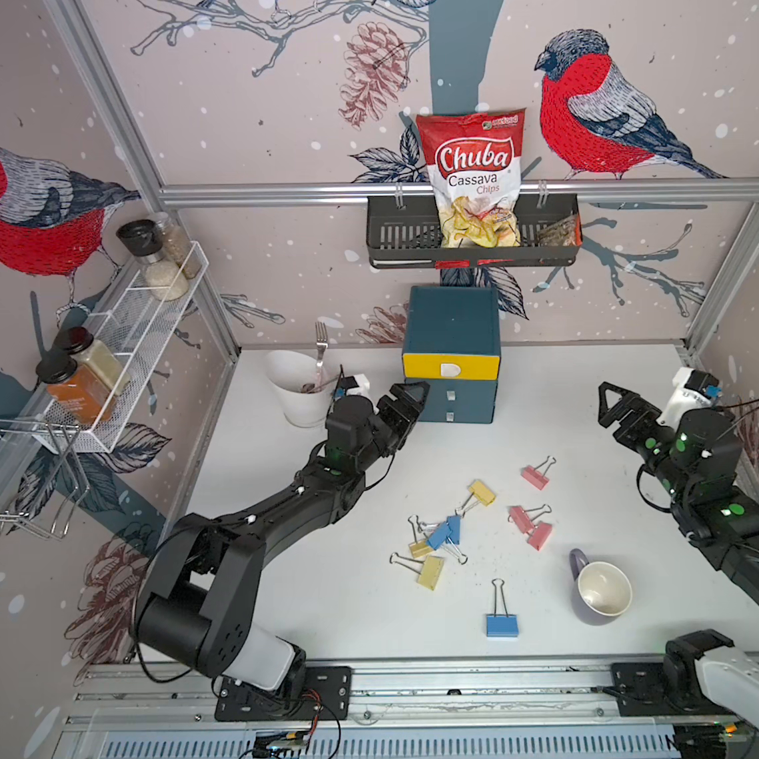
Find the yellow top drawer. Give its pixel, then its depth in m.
(413, 366), 0.932 m
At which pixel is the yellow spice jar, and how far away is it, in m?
(96, 355), 0.676 m
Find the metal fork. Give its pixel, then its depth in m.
(322, 328), 1.034 m
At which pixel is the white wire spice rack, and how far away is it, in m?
(139, 322), 0.839 m
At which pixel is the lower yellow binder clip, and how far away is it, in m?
(430, 570), 0.859 m
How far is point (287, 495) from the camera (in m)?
0.58
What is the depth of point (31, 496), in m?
0.69
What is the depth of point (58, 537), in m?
0.64
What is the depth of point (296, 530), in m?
0.57
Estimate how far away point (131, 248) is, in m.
0.81
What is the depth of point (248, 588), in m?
0.46
